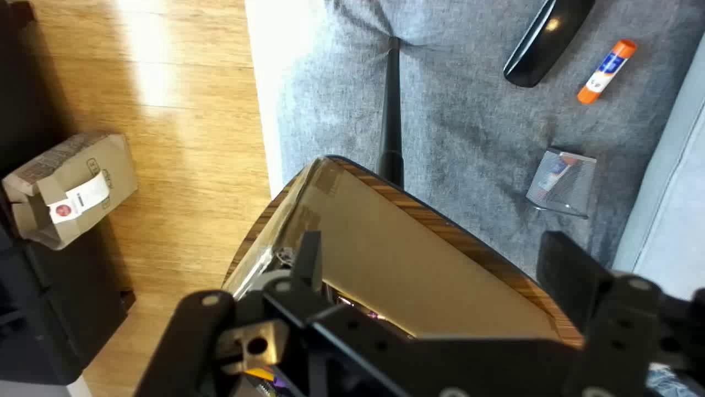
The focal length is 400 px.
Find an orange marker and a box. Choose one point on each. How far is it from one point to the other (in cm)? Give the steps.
Orange marker: pixel (625, 47), depth ≈ 62.7 cm
Box: pixel (67, 188), depth ≈ 114.1 cm
Difference in the image plane ≈ 124.7 cm
Depth difference = 114.1 − 62.7 = 51.4 cm
Distance = √(difference in the image plane² + depth difference²) = √(124.7² + 51.4²) = 134.9 cm
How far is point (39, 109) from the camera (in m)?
1.250
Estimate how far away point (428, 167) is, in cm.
81.8
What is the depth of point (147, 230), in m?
1.580
